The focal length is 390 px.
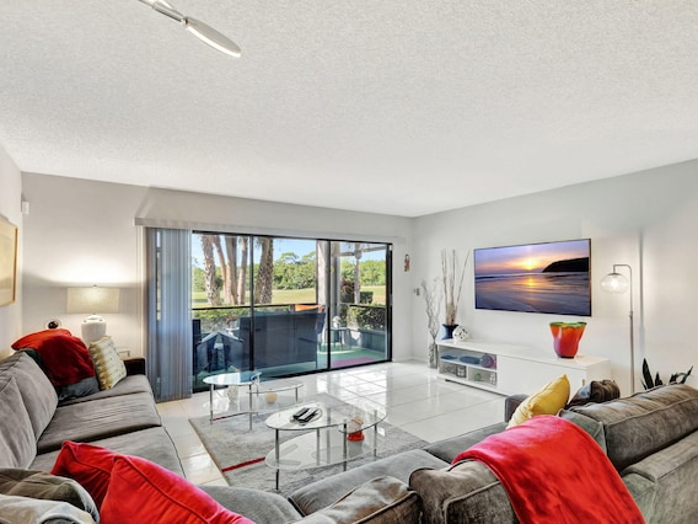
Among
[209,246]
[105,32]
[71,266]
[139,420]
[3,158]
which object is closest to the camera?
[105,32]

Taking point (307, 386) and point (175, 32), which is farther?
point (307, 386)

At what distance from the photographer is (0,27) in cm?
160

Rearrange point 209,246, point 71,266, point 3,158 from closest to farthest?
point 3,158 < point 71,266 < point 209,246

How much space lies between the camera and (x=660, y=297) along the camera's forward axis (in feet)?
12.4

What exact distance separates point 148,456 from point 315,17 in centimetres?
223

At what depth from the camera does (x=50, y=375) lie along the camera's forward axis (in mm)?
2790

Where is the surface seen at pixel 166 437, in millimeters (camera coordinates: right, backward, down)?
(-1094, -2274, 1047)

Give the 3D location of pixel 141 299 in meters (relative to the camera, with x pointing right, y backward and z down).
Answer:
(-2.34, -4.28, 0.42)

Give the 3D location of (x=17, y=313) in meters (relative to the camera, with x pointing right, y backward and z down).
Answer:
(-3.12, -3.53, 0.48)

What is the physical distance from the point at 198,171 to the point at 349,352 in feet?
12.0

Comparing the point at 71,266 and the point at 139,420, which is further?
the point at 71,266

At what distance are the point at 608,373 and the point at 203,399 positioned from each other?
440 cm

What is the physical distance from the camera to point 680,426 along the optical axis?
159cm

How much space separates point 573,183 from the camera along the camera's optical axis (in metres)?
4.42

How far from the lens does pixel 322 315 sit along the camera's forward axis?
19.0 ft

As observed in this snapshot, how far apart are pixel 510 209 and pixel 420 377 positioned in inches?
101

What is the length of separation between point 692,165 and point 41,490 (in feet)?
16.1

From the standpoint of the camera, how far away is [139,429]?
236 centimetres

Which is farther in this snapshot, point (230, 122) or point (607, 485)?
point (230, 122)

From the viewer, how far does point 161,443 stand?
2.15 metres

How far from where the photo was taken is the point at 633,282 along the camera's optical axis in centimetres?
398

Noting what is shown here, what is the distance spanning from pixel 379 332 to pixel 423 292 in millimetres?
991
